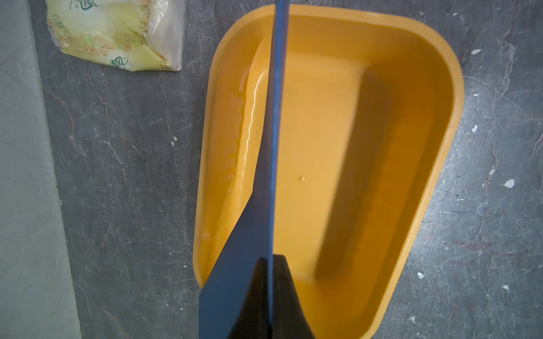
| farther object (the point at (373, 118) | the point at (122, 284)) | point at (122, 284) |
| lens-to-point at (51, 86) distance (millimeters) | 257 |
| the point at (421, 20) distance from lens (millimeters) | 159 |
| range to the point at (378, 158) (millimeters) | 174 |
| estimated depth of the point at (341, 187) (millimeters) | 189 |
